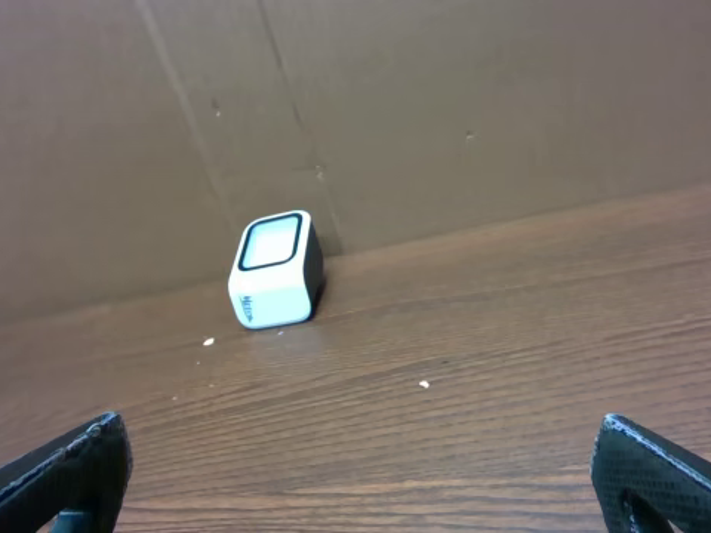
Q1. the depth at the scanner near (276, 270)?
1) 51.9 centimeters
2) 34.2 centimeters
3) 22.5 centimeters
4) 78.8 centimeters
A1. 1

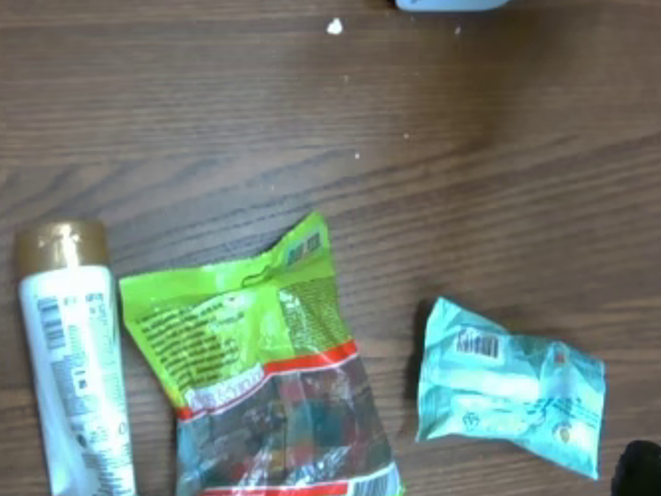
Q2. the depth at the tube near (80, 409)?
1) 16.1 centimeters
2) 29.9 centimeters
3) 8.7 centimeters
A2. 2

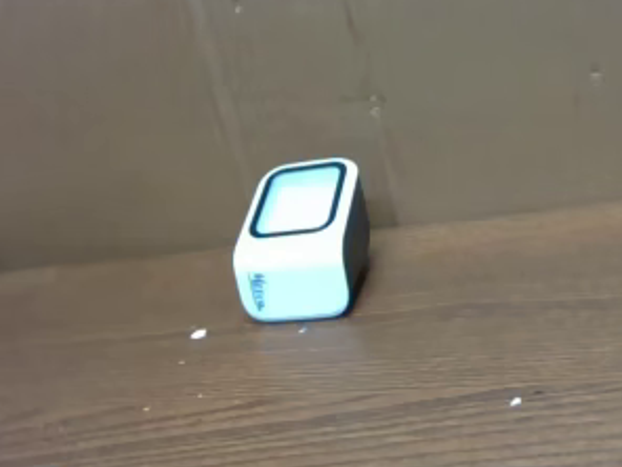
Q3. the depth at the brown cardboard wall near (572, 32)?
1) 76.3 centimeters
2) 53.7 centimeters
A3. 2

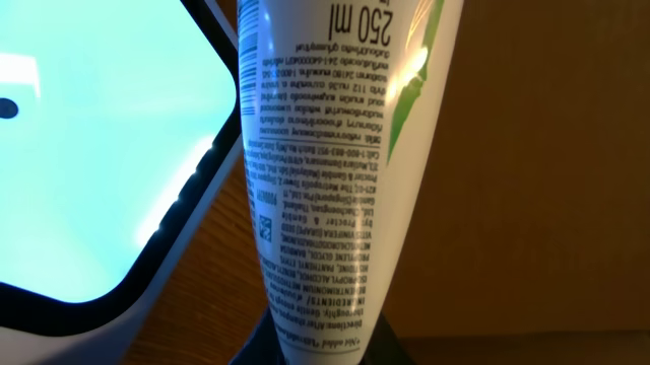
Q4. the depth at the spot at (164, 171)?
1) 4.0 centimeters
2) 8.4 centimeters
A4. 2

